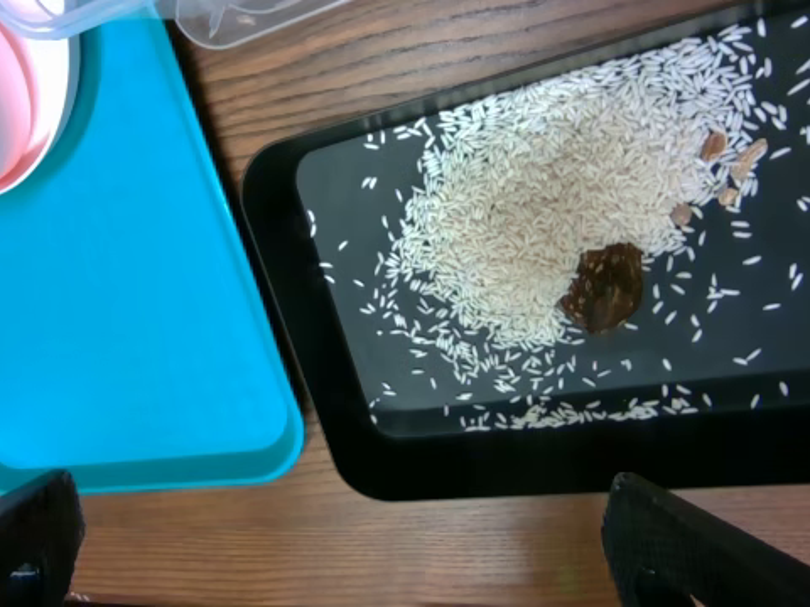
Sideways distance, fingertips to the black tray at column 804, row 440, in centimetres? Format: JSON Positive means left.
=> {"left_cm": -20.3}
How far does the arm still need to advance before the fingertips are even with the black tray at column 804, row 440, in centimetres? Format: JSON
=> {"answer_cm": 12.1}
